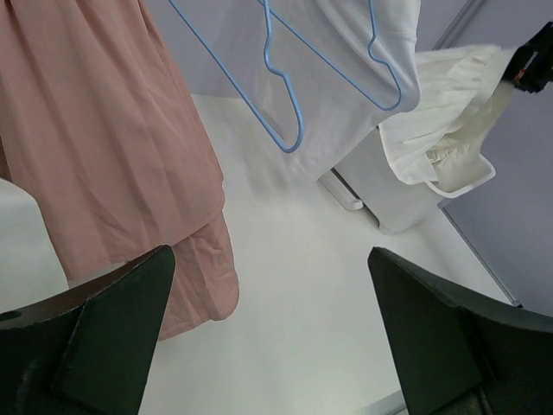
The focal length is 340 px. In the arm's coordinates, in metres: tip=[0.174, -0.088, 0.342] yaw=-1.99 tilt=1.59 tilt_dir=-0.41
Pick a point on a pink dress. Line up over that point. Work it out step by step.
Pink dress: pixel (104, 138)
Going straight down, the gripper lands at: (168, 409)
Error right in the image ≈ -0.092 m
Error up in the image ≈ 0.067 m
Image right, in the arm's axes = (cos(yaw), sin(yaw)) = (cos(-1.99), sin(-1.99)) = (-0.407, -0.913)
Image up, in the arm's axes = (-sin(yaw), cos(yaw)) = (0.913, -0.407)
Move = error right * image right + error up * image up = -0.092 * (-0.407, -0.913) + 0.067 * (0.913, -0.407) = (0.099, 0.057) m
New position = tip + move = (0.174, -0.088) + (0.099, 0.057) = (0.273, -0.031) m
Length of the move = sqrt(0.099^2 + 0.057^2) = 0.114 m
Lined up before the move (within 0.02 m)? 0.114 >= 0.02, so no
